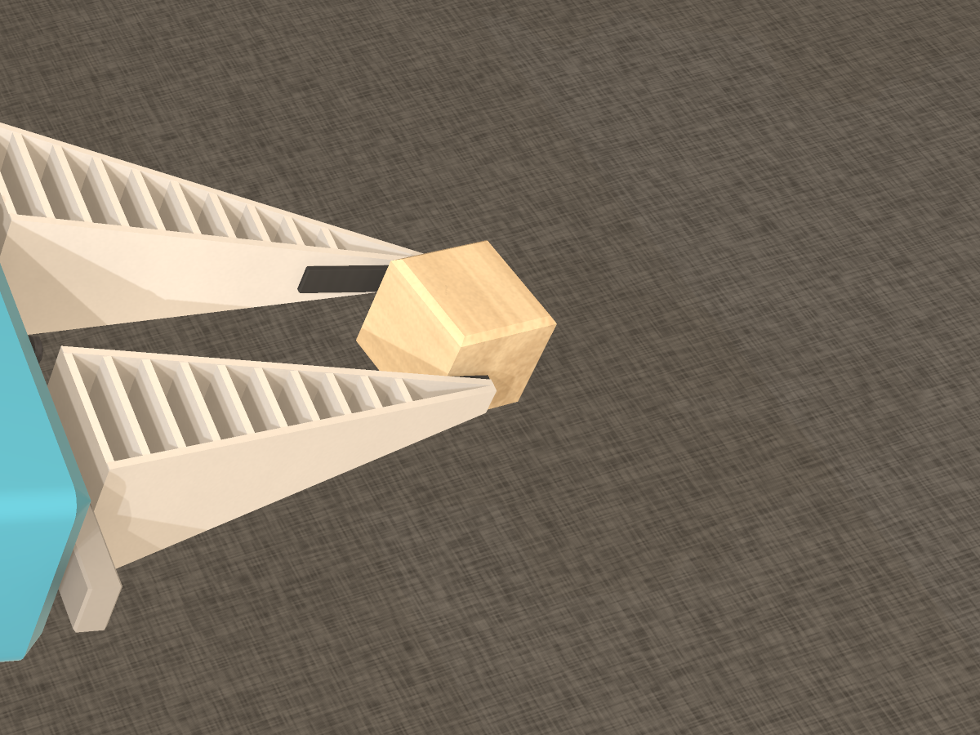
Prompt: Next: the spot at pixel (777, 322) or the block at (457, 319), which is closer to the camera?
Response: the block at (457, 319)

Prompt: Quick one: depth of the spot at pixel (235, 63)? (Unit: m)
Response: 1.90 meters

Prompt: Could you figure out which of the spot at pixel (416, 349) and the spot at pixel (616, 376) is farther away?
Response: the spot at pixel (616, 376)

